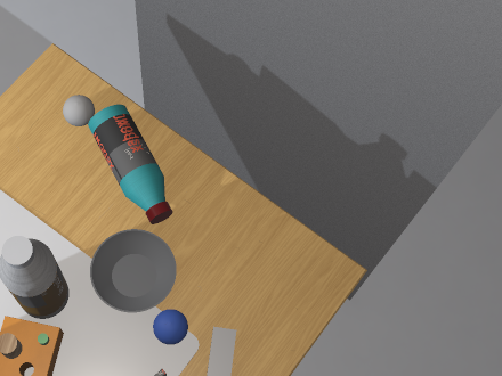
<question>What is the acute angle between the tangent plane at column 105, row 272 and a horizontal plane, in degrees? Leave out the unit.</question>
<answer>43</answer>
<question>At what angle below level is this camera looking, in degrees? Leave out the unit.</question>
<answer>68</answer>
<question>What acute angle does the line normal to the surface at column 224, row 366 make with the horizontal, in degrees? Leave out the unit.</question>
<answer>90</answer>
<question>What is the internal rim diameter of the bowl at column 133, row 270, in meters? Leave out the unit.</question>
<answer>0.095</answer>
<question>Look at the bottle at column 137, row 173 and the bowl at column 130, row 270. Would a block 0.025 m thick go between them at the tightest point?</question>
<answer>no</answer>
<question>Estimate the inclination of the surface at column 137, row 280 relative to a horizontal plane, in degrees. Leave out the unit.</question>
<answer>0</answer>
